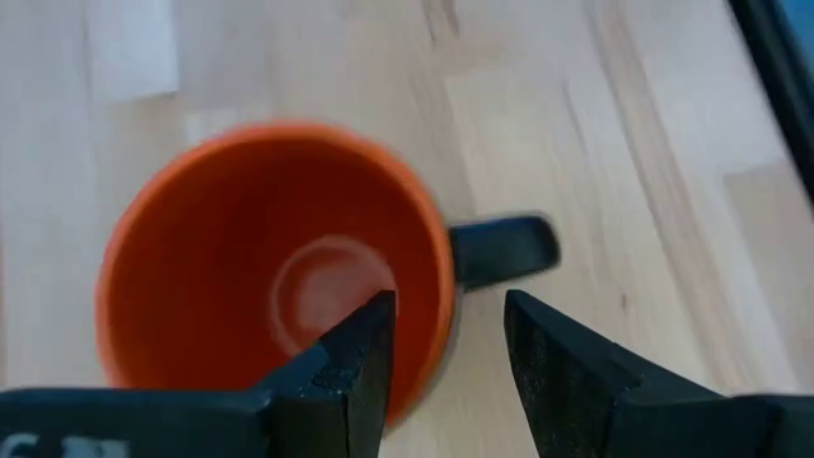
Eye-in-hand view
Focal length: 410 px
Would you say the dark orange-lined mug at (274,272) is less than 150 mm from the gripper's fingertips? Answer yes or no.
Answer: yes
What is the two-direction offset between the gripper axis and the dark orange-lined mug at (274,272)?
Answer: left: 69 mm, down: 21 mm
